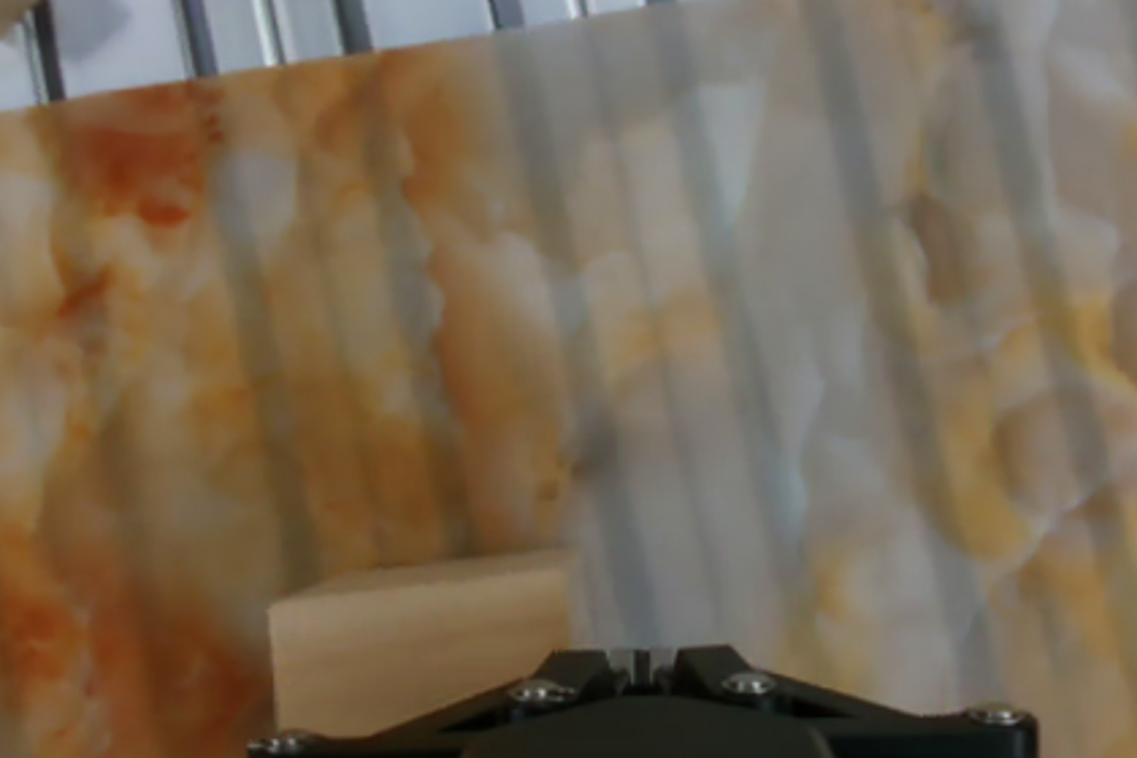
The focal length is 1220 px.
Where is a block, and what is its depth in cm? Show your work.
Location: (399, 640)
Endpoints: (273, 664), (569, 629)
Apparent size = √((569 - 273)² + (664 - 629)²) = 298 px
Actual size ≈ 5.9 cm
Depth = focal length × actual size / apparent size = 1220 × 5.9 / 298 = 24.2 cm
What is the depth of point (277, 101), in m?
0.316
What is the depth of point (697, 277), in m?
0.314
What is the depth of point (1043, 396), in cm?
31.1
